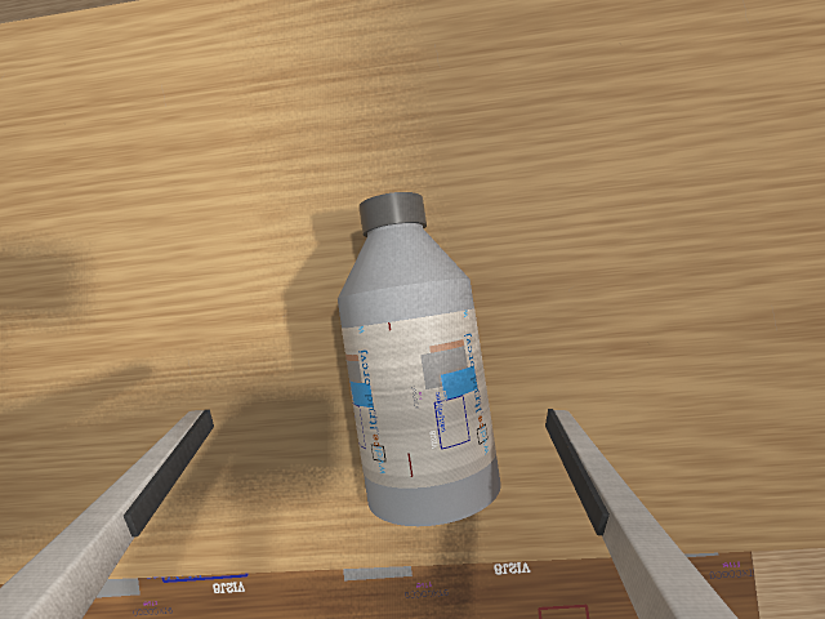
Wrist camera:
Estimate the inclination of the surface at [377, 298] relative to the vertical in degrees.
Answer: Approx. 74 deg.
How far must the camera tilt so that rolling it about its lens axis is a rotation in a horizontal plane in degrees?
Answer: Approx. 4 deg.
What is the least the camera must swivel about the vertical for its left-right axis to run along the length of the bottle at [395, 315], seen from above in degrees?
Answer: Approx. 81 deg.
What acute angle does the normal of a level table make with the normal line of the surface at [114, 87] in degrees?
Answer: Approx. 0 deg.
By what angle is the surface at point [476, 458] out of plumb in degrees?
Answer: Approx. 47 deg.
